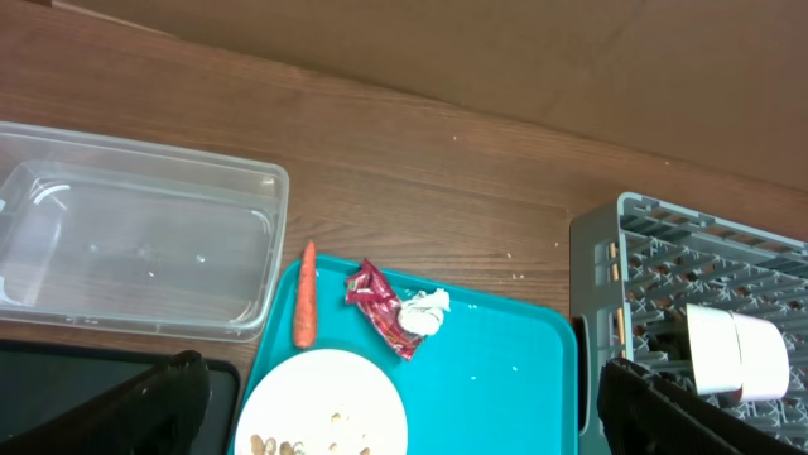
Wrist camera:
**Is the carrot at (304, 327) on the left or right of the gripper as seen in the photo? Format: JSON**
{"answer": "left"}

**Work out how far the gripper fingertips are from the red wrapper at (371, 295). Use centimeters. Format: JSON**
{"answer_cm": 41.9}

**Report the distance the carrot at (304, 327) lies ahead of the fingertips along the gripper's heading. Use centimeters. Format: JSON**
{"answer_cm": 30.8}

